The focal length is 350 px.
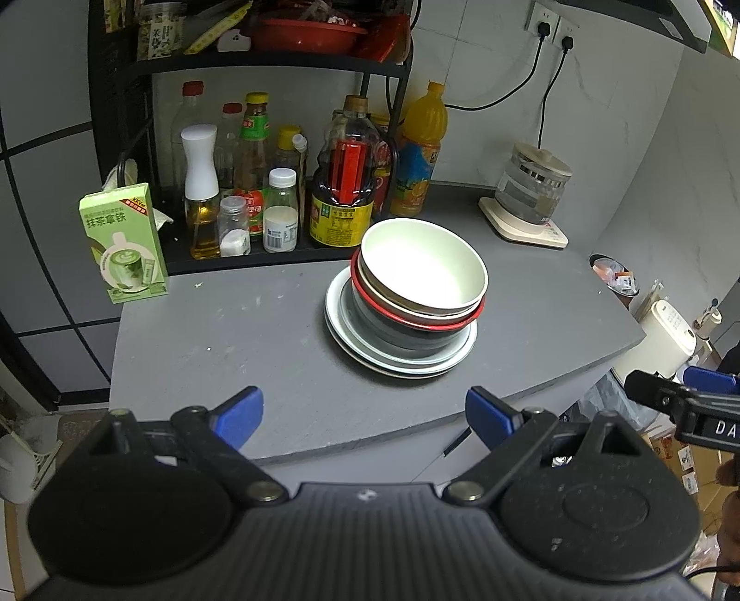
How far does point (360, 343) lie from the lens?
1.337 ft

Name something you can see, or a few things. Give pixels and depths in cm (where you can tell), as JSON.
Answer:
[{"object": "red-rimmed bowl", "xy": [416, 317], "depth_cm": 35.4}, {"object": "green carton", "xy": [123, 243], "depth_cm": 36.5}, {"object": "cream bowl", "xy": [423, 271], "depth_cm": 44.0}, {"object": "grey counter", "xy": [231, 342], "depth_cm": 42.6}, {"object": "black rack", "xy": [139, 139]}]

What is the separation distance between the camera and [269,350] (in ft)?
1.412

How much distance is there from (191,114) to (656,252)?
4.891 feet

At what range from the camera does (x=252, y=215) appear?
517mm

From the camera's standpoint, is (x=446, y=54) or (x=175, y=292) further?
(x=446, y=54)

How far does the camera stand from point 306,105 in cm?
54.5

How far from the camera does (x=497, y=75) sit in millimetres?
595

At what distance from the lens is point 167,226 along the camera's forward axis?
0.535 meters

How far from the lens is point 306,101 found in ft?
1.773

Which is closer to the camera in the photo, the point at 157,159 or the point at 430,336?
the point at 430,336

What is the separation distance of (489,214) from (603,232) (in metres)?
0.838

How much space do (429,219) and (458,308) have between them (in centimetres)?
42.6

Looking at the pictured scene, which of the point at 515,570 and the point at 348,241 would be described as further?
the point at 348,241

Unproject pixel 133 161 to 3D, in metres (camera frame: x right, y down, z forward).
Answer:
(-0.395, -0.253, 0.449)

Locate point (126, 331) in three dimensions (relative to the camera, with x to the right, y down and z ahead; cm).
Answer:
(-33.4, 3.0, 39.8)

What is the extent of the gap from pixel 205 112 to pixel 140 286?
1.043 ft

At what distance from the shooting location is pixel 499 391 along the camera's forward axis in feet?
1.496
